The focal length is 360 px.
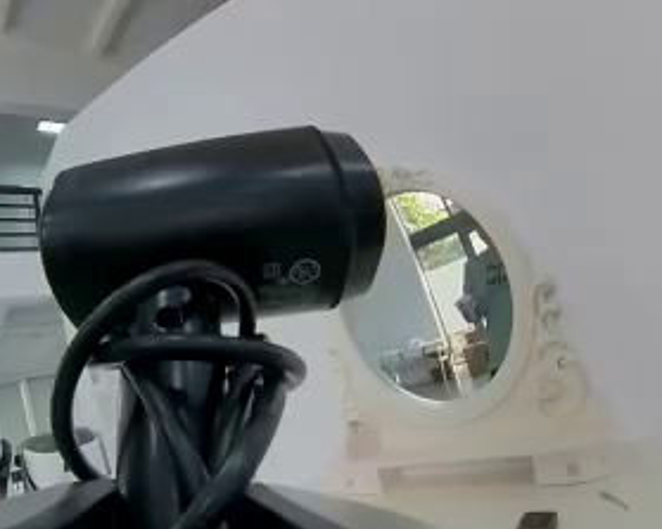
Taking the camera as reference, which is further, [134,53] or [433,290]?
[134,53]

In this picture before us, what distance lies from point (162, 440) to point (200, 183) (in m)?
0.078

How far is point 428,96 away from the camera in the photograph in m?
0.990

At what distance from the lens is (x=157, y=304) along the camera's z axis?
9.5 centimetres

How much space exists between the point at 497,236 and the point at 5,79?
534.3 cm

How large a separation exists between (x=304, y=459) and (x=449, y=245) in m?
0.803

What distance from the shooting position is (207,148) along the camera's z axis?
0.112 m

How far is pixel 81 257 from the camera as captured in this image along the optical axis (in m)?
0.091

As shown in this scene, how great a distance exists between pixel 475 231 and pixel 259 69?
0.941 m

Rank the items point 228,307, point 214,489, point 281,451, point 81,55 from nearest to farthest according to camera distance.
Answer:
point 214,489, point 228,307, point 281,451, point 81,55

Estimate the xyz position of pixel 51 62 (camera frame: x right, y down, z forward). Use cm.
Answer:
(-347.0, -299.4, 362.9)

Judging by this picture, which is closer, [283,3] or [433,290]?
[433,290]

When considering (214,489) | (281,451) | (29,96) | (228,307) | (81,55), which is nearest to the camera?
(214,489)

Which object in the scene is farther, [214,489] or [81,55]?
[81,55]

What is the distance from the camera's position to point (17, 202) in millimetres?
2744

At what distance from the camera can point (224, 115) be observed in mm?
1400

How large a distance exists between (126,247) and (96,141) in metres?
2.634

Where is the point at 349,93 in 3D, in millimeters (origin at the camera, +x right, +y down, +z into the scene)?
(80, -514, 1112)

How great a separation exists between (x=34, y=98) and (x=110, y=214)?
17.434 ft

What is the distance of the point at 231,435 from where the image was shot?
9.2 cm

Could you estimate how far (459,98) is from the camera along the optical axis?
950 mm

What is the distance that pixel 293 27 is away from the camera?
122.9 cm

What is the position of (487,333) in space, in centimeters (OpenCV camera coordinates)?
(40.2, 16.2, 94.9)
